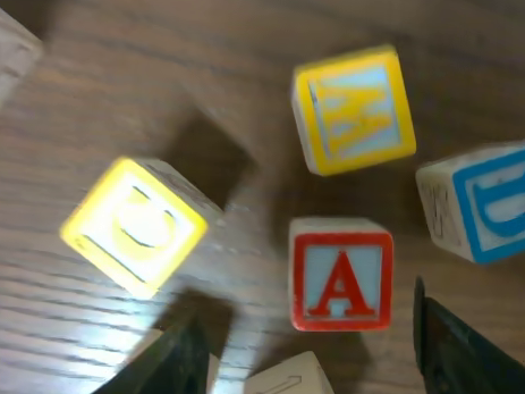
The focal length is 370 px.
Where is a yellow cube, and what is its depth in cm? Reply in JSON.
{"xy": [135, 227], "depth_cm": 10.3}
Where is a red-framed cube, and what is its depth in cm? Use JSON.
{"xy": [341, 248], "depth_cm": 10.6}
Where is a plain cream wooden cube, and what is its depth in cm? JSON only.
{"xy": [290, 385], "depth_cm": 12.2}
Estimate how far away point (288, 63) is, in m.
0.132
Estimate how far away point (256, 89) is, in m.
0.132
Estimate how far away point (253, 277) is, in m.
0.138
